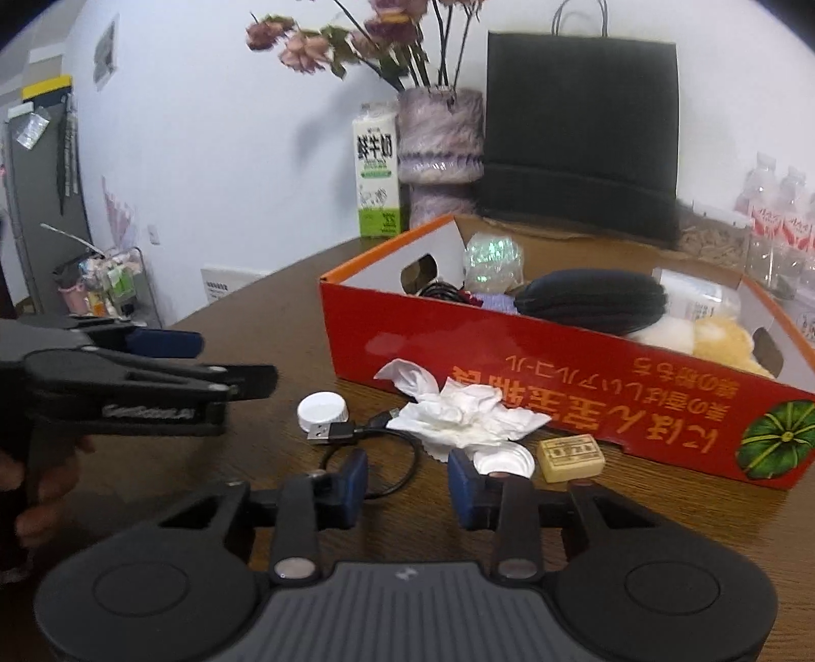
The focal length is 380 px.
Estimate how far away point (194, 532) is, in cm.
6.0
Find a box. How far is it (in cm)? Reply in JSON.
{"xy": [680, 410], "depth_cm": 15.3}
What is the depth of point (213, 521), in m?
0.066
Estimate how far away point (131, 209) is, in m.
1.252
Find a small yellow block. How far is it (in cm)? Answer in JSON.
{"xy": [564, 458], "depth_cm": 17.5}
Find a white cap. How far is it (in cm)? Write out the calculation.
Position in the image: (321, 408)
Edge pixels: (297, 416), (345, 402)
Apparent span = sqrt((345 - 297)^2 + (416 - 402)^2) = 50 px
Actual span: about 3.0 cm
Depth = focal length * actual span / apparent span = 380 * 3.0 / 50 = 22.8 cm
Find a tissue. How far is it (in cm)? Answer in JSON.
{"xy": [468, 417], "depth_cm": 17.8}
